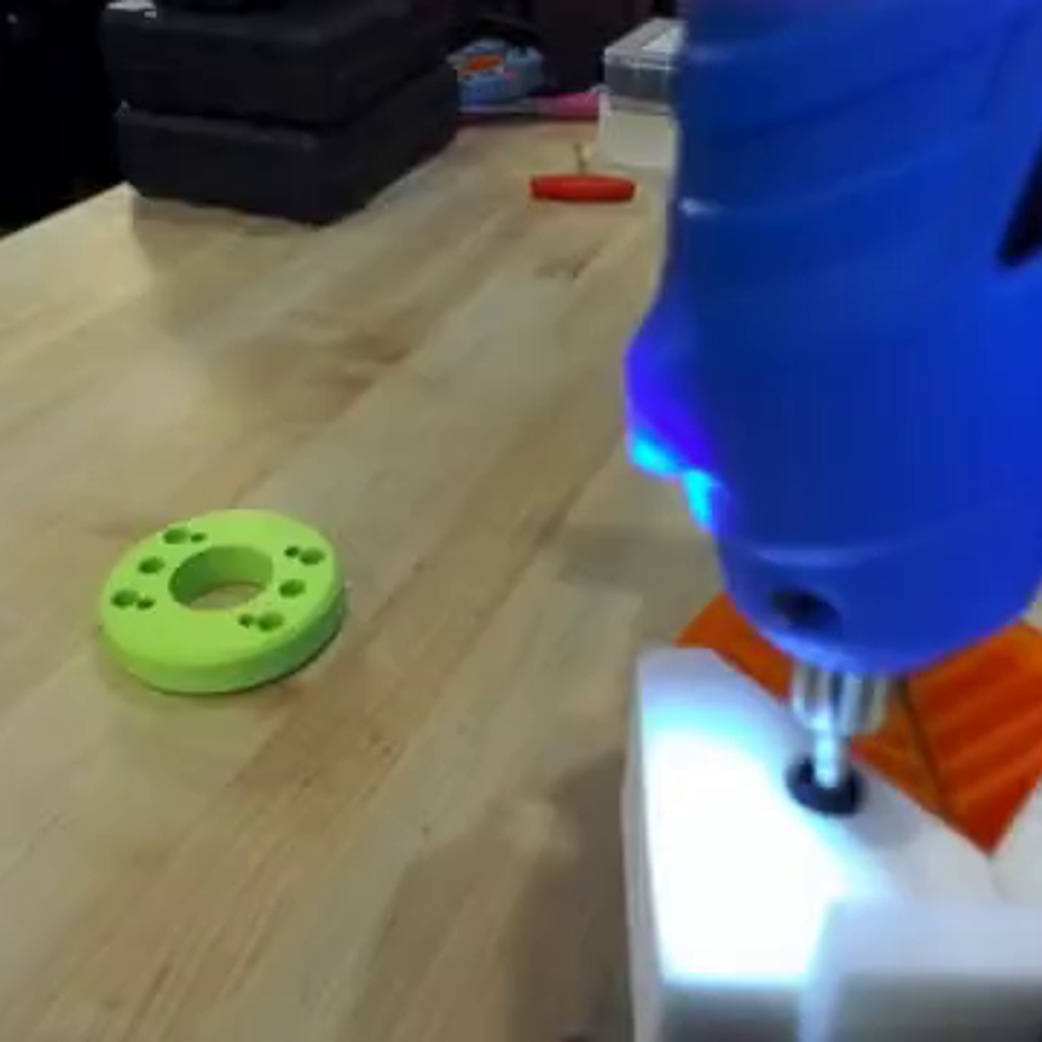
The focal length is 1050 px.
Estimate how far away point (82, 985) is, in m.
0.29
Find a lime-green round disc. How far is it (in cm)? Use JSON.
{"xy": [195, 649], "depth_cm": 37.1}
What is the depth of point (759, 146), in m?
0.10
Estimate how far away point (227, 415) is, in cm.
53.0
